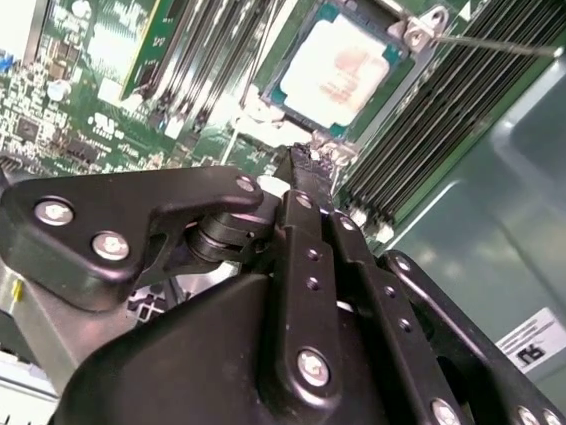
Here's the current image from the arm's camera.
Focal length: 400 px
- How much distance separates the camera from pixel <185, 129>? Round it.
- Roughly 20 cm from the viewpoint.
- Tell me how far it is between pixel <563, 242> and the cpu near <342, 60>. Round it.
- Roughly 12 cm.
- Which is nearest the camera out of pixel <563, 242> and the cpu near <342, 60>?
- Pixel <563, 242> is closer to the camera.
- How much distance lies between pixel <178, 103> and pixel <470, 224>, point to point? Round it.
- Around 16 cm.
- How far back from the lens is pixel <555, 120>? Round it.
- That's 19 cm.
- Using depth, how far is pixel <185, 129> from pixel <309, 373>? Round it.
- 16 cm
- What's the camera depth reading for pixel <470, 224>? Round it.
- Looks like 20 cm.
